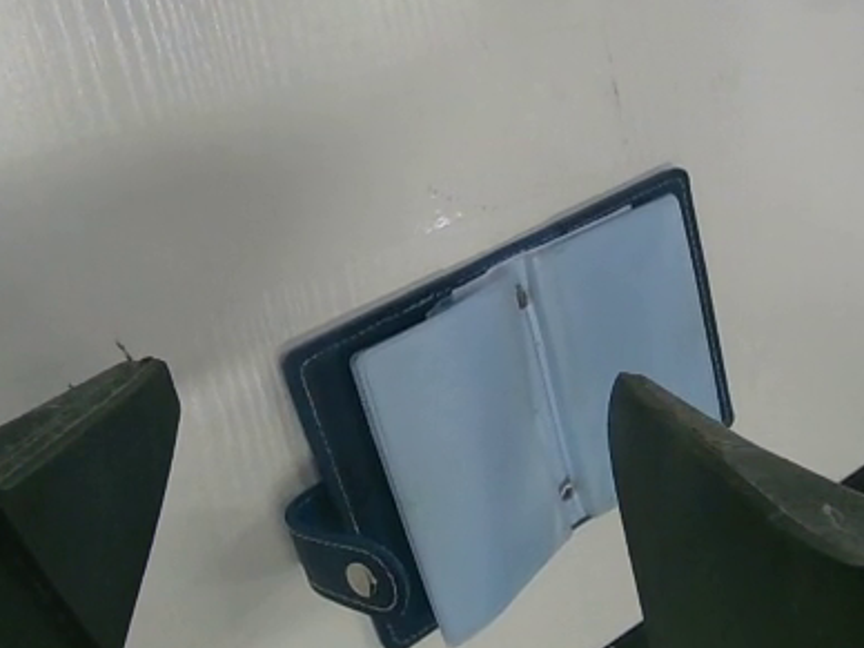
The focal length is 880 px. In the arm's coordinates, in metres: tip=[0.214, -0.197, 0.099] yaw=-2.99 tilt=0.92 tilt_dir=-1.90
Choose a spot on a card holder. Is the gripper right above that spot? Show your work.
Card holder: at (453, 408)
Spot straight below the gripper: (218, 318)
Error right in the image ≈ 0.065 m
Error up in the image ≈ -0.028 m
Image right, in the arm's axes = (cos(yaw), sin(yaw)) = (cos(-2.99), sin(-2.99)) = (-0.989, -0.151)
Image up, in the arm's axes = (-sin(yaw), cos(yaw)) = (0.151, -0.989)
Move = error right × image right + error up × image up = 0.065 × (-0.989, -0.151) + (-0.028) × (0.151, -0.989) = (-0.069, 0.018) m
Target = tip + move = (0.214, -0.197) + (-0.069, 0.018) = (0.145, -0.179) m
Distance to move = √((-0.069)² + 0.018²) = 0.071 m
Lined up (within 0.02 m)? 0.071 ≥ 0.02, so no
